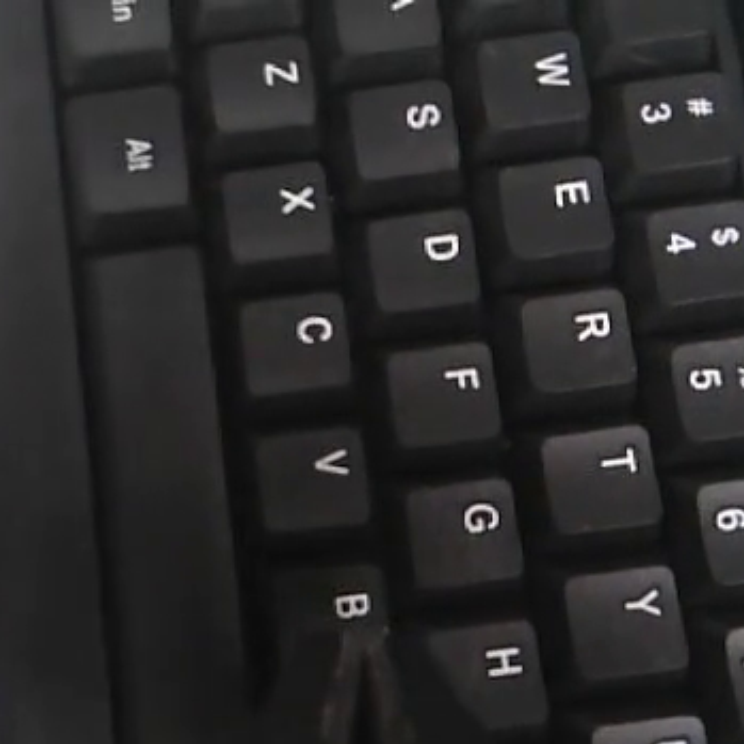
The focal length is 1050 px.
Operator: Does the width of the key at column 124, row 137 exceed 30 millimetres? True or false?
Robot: false
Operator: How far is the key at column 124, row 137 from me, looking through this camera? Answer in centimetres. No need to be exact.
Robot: Roughly 15 centimetres.
